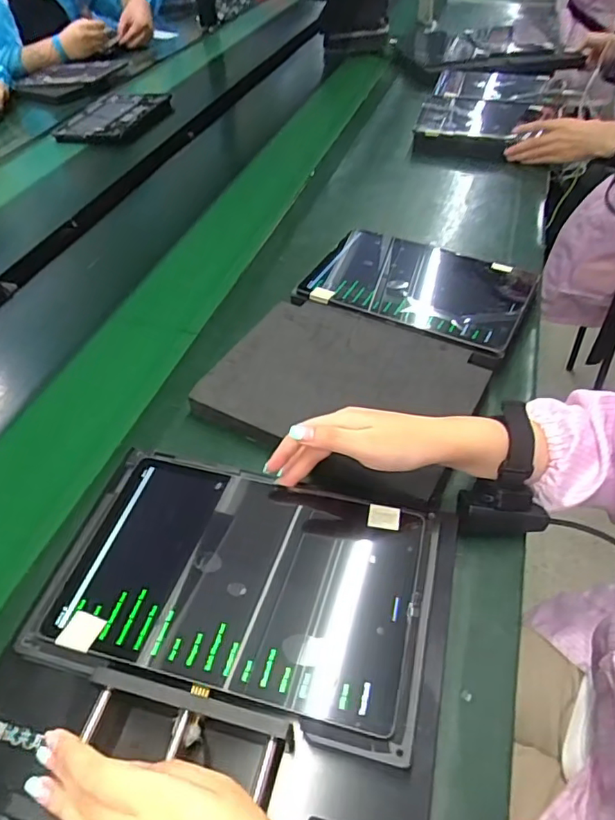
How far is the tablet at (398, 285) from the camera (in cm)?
68.2
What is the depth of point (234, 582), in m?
0.416
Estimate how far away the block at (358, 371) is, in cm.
57.6
